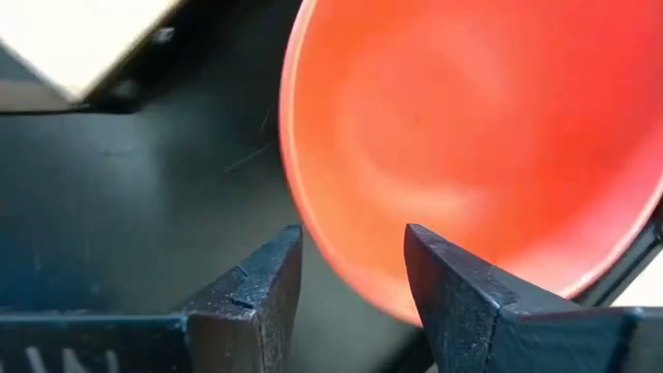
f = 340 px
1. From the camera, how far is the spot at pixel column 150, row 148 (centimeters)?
Its depth is about 15.7 centimeters.
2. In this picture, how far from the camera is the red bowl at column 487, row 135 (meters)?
I'd say 0.173 meters.
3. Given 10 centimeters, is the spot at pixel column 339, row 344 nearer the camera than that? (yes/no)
No
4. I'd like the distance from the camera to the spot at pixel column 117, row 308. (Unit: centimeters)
Close to 16.7 centimeters.
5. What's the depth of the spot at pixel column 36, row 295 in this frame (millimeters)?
That's 158 millimeters.
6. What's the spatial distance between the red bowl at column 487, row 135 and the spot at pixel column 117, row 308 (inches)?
It's about 8.2 inches.
